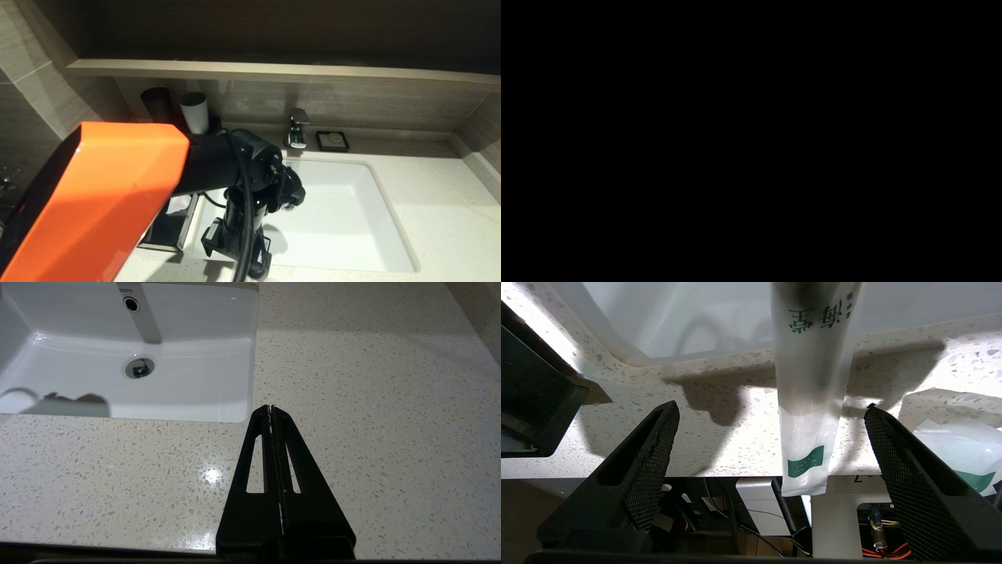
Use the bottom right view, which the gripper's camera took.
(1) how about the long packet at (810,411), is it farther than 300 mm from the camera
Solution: No.
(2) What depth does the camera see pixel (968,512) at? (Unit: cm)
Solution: 6.7 cm.
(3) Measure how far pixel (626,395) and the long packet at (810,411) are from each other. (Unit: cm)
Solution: 11.8 cm.
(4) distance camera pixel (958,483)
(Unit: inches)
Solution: 3.0 in.
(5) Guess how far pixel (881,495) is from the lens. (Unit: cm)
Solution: 27.1 cm.
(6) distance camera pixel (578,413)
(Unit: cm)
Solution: 19.1 cm.
